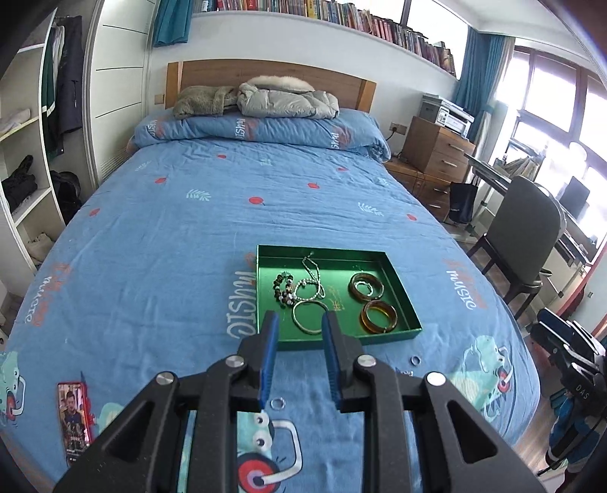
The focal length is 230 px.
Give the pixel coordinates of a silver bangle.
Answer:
(309, 316)

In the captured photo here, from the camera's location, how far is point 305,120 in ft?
3.841

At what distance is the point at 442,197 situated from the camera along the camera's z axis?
1.754 m

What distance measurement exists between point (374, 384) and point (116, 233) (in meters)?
0.653

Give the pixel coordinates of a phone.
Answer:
[74,417]

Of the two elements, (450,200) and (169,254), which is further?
(450,200)

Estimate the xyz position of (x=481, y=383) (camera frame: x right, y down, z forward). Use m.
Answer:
(0.389, 0.274, 0.327)

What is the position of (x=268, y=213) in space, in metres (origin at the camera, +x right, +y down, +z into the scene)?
(-0.088, -0.116, 0.631)

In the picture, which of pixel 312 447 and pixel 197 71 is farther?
pixel 197 71

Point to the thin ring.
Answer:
(277, 403)

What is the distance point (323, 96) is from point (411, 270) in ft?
3.975

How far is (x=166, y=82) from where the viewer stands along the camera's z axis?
1132mm

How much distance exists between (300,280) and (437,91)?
2208 millimetres

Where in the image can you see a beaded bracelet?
(283, 290)

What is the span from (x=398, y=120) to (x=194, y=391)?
2191 millimetres

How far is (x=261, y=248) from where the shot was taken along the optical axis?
0.481 metres

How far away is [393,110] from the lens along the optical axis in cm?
158.4

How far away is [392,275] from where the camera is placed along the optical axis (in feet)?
1.630

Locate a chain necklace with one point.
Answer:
(312, 274)

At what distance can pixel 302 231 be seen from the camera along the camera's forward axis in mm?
595

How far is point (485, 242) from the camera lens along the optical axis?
1.011 metres
